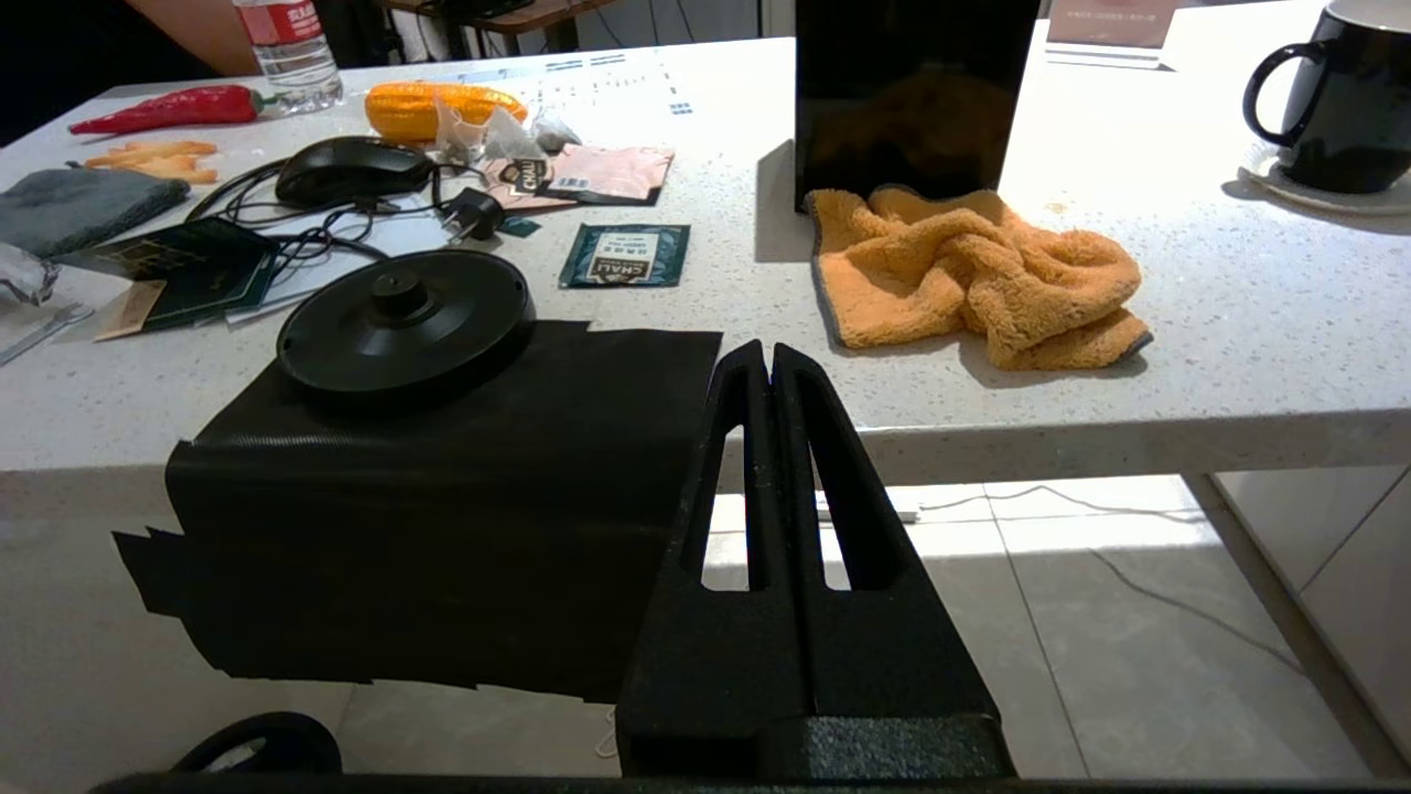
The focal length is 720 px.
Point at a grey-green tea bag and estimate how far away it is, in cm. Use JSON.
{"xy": [629, 255], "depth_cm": 44.9}
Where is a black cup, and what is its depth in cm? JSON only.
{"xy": [1345, 139], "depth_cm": 43.3}
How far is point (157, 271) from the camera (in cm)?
44.1
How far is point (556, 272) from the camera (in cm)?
44.3
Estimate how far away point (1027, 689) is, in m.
1.116
